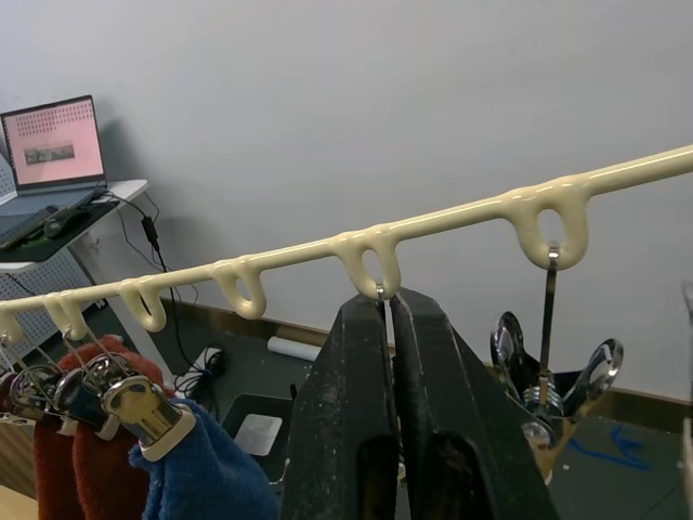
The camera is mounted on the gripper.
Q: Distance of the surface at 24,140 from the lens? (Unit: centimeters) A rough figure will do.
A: approximately 113 cm
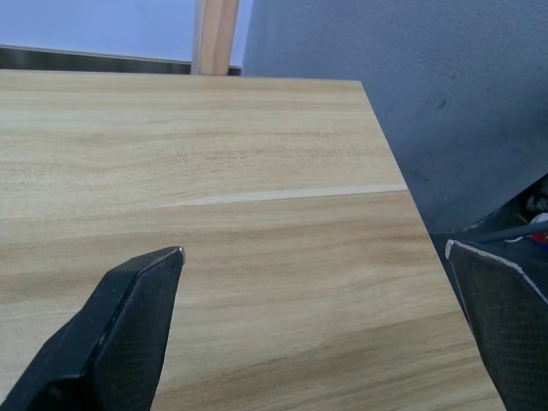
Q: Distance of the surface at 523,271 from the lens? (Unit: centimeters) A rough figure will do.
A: approximately 7 cm
